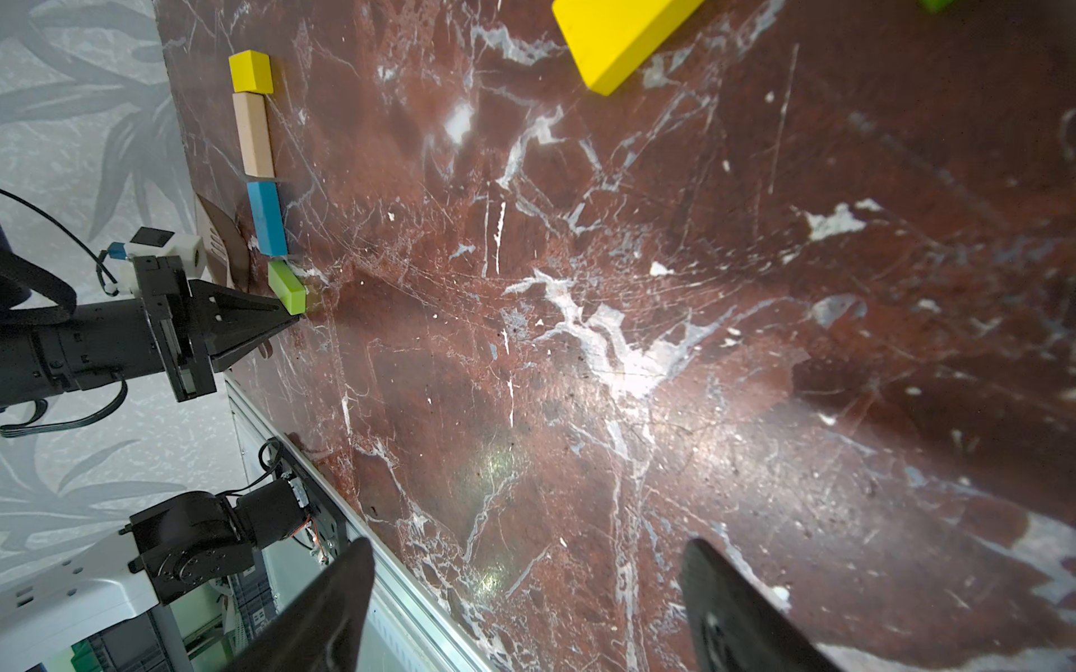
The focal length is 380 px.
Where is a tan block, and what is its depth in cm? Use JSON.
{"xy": [252, 122], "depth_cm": 31.2}
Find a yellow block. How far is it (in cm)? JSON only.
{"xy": [252, 75], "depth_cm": 29.1}
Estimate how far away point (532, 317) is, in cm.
18.3
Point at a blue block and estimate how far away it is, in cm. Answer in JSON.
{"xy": [263, 190], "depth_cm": 33.1}
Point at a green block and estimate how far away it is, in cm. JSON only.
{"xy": [289, 290], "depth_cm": 34.2}
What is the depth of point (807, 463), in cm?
12.3
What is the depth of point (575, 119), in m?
0.147
